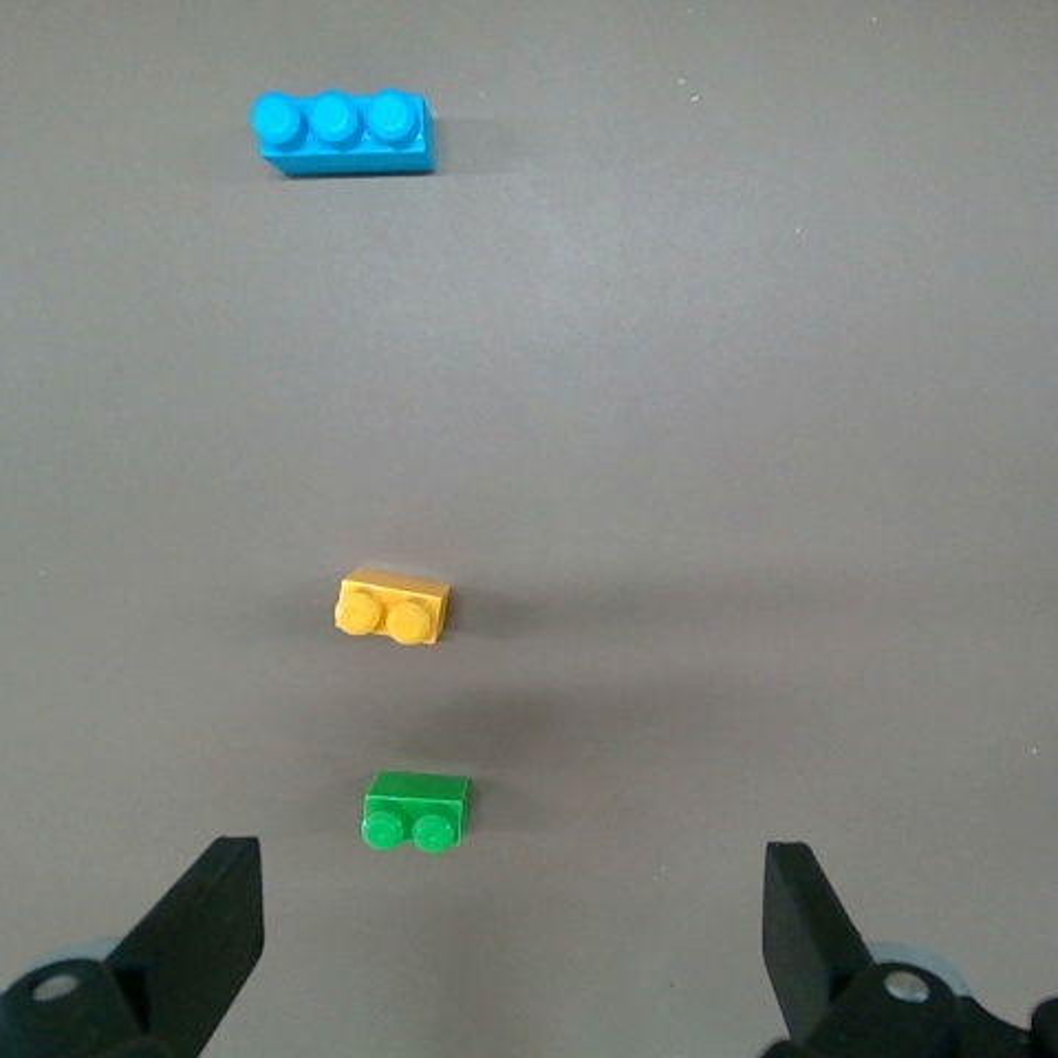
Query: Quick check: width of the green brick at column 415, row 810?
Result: 6.7 cm
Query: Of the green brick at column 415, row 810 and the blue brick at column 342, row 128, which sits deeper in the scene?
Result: the green brick
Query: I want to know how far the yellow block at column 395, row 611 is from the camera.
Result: 51.2 cm
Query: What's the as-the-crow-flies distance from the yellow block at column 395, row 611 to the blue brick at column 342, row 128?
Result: 27.6 cm
